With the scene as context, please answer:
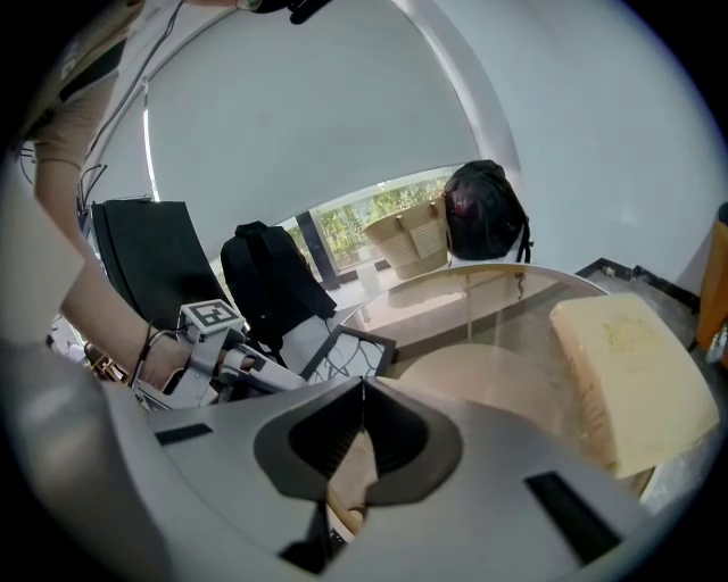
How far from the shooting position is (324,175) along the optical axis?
623mm

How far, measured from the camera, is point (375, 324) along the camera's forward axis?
48.1 cm

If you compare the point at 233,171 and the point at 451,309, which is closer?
the point at 451,309

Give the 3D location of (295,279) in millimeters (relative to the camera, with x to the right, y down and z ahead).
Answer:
(-219, -36, 510)

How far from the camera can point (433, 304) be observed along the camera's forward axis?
20.03 inches

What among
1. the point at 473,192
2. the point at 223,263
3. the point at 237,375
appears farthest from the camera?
the point at 223,263

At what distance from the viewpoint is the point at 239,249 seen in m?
0.493

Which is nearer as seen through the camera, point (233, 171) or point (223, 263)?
point (223, 263)

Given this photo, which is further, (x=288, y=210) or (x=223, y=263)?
(x=288, y=210)

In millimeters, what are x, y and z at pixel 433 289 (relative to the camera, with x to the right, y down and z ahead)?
(207, -4, 499)

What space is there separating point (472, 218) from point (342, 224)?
0.656m

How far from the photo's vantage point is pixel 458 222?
21.38 inches

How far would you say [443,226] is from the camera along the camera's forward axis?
601 millimetres

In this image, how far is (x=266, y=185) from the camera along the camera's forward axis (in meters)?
0.620

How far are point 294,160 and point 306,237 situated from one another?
1.118 feet

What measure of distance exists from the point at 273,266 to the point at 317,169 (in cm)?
44.4

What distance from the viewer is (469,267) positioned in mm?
454

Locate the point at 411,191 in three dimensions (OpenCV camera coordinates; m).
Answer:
(0.263, -0.573, 0.892)

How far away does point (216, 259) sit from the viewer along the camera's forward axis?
72.8cm

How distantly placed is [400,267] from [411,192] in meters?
0.548

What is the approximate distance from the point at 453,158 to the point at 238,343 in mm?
953

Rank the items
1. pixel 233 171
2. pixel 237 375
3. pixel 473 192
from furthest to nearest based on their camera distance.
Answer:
pixel 233 171 > pixel 473 192 > pixel 237 375

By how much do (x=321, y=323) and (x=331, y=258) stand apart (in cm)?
34.3
